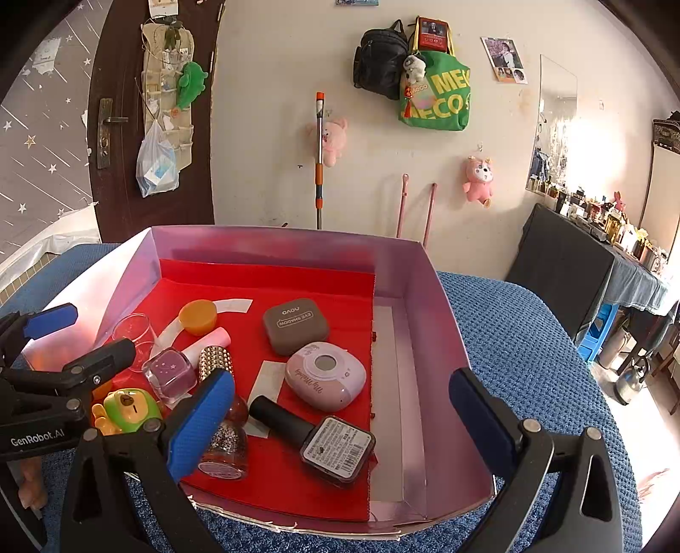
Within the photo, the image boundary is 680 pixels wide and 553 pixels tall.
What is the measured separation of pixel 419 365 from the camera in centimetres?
18.8

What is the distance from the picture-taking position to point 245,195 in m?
1.31

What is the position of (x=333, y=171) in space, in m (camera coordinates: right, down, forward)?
(-0.034, -0.611, 1.184)

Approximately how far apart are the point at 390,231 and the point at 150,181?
1142 millimetres

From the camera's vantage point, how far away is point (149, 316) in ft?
0.72

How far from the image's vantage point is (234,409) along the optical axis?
133 millimetres

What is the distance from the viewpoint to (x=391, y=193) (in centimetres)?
121.4

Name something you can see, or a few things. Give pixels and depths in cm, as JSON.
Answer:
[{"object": "pink compact", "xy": [325, 377], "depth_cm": 15.4}, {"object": "bare strip", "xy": [395, 383], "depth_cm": 18.6}, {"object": "brown eyeshadow case", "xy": [296, 326], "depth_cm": 20.2}, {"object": "box", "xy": [425, 298], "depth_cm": 20.0}, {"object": "black bottle", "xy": [317, 438], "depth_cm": 12.5}]

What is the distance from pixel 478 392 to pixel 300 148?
132.9 cm

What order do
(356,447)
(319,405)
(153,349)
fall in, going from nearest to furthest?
(356,447)
(319,405)
(153,349)

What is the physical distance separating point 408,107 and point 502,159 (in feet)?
1.89

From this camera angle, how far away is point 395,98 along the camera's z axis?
89.8 centimetres

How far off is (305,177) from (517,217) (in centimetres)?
118.3

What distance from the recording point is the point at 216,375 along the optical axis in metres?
0.09

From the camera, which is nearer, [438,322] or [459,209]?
[438,322]

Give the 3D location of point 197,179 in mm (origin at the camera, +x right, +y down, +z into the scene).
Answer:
(-758, -612, 1134)

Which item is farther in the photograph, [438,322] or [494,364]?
[494,364]

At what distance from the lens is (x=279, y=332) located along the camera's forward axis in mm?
198
